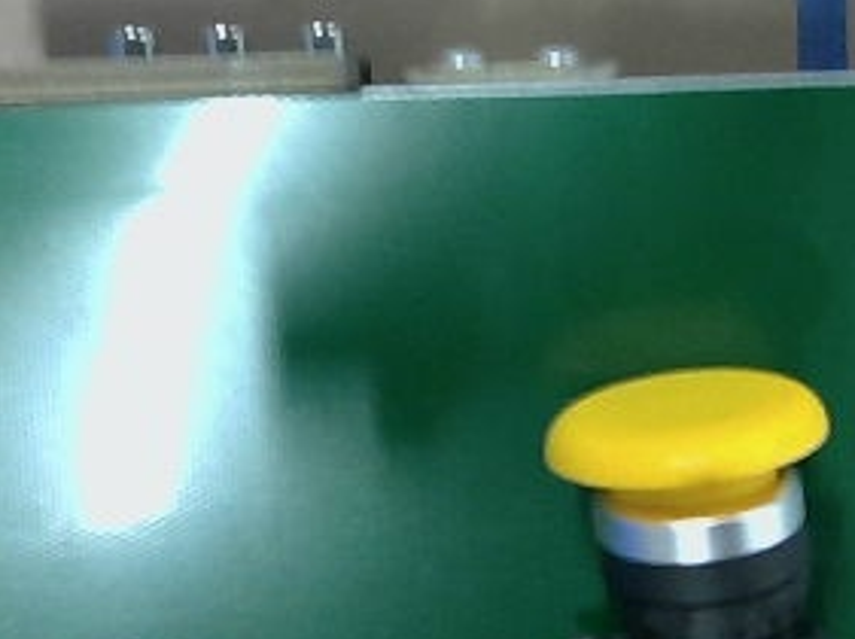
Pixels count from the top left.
Input: How wide do my fingers need to spread to hold the yellow button?
A: 1.1 centimetres
B: 2.1 centimetres
C: 4.2 centimetres
D: 0.5 centimetres
Output: B
Input: Estimate the actual length of the yellow button.
A: 4.2 centimetres
B: 11.1 centimetres
C: 6.8 centimetres
Output: A
Input: Report the depth value at the yellow button.
A: 30.6 centimetres
B: 20.7 centimetres
Output: B
